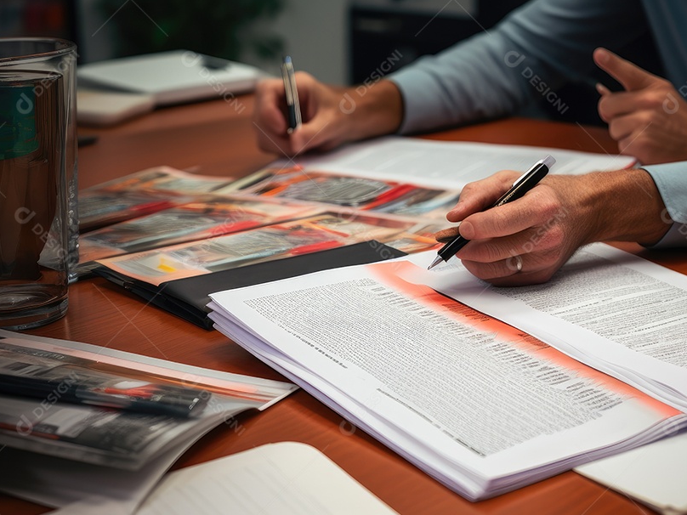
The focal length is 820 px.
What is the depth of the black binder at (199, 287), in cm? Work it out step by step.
Edge pixels: (110, 282), (405, 254)
Real size ≈ 29.1 cm
Size in pixels = √((405 - 110)² + (282 - 254)²) = 296 px
Depth = focal length · real size / size in pixels = 820 · 29.1 / 296 = 80.6 cm
